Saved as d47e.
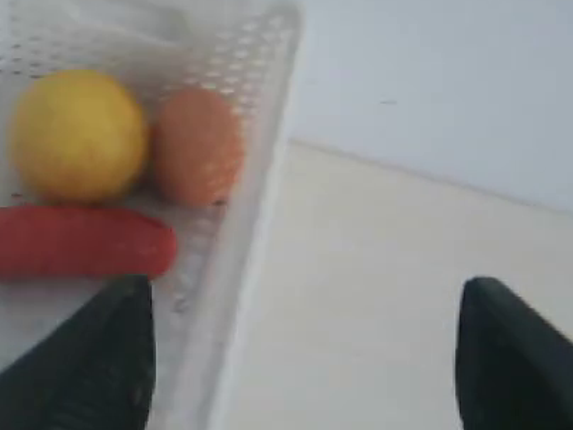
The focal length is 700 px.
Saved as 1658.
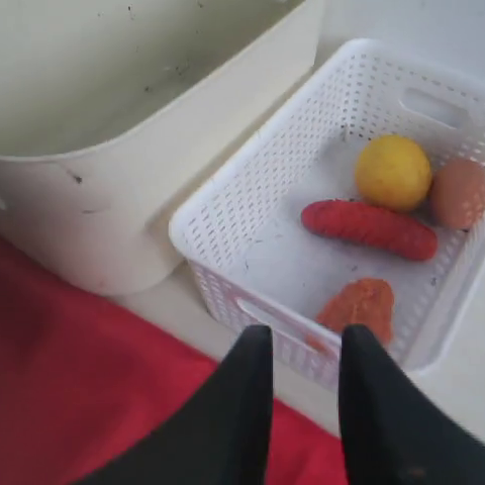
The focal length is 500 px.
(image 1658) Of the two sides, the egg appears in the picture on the right.
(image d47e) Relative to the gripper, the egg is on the left.
